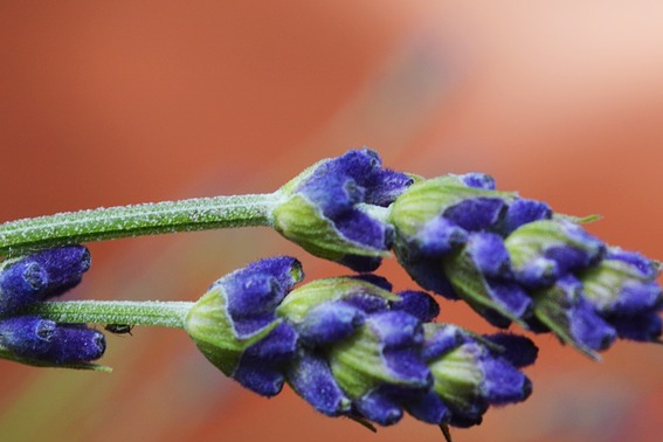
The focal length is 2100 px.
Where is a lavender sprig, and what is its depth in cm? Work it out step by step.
Position in the image: (356, 347)
Edge pixels: (191, 309), (529, 389)
Apparent size = √((529 - 191)² + (389 - 309)²) = 347 px
Actual size ≈ 2.7 cm
Distance = focal length × actual size / apparent size = 2100 × 2.7 / 347 = 16.3 cm
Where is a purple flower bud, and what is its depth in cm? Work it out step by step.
Position in the image: (340, 208)
Edge pixels: (277, 229), (409, 184)
Apparent size = √((409 - 277)² + (229 - 184)²) = 139 px
Actual size ≈ 1.1 cm
Distance = focal length × actual size / apparent size = 2100 × 1.1 / 139 = 16.6 cm
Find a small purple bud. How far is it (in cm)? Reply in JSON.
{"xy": [28, 281], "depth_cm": 16.4}
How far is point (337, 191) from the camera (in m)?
0.163
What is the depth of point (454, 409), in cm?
16.0
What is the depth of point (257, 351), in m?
0.162
